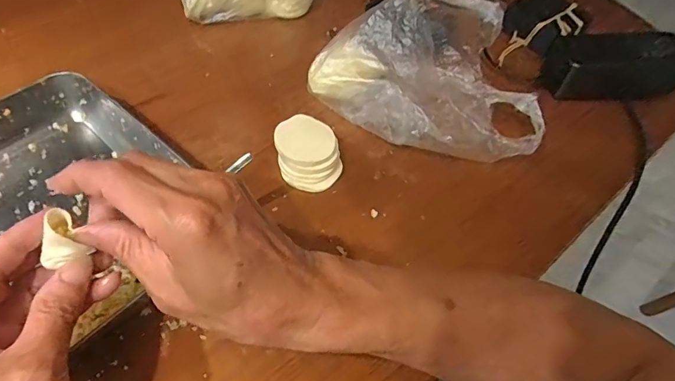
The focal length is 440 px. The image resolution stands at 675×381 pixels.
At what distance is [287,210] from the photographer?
1.296 ft

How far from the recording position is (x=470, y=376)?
0.285m

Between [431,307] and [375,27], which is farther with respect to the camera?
[375,27]

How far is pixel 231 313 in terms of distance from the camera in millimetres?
213

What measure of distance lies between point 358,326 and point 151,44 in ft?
1.581

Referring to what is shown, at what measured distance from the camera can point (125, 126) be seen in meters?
0.393

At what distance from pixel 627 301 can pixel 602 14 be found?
112.7 centimetres

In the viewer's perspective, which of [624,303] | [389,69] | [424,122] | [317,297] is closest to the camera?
[317,297]

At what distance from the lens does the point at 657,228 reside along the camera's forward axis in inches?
61.88

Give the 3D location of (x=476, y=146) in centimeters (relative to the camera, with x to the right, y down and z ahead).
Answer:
(13.5, -4.3, 45.4)

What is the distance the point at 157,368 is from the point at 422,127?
301mm

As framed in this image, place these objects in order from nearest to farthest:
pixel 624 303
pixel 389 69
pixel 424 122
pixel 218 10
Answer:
1. pixel 424 122
2. pixel 389 69
3. pixel 218 10
4. pixel 624 303

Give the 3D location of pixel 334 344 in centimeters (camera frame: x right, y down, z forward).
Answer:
(-0.2, 8.3, 23.8)

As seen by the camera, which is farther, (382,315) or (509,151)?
(509,151)

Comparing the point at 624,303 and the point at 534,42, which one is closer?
the point at 534,42

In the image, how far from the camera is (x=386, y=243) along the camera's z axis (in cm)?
39.0

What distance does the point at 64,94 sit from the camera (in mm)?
415

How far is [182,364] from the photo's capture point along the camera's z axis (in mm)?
304

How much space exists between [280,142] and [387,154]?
108 millimetres

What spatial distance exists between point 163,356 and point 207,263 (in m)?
0.150

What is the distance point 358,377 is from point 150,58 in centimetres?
44.0

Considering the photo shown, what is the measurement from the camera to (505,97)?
0.456 m

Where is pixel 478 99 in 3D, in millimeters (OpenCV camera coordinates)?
(138, -91, 460)
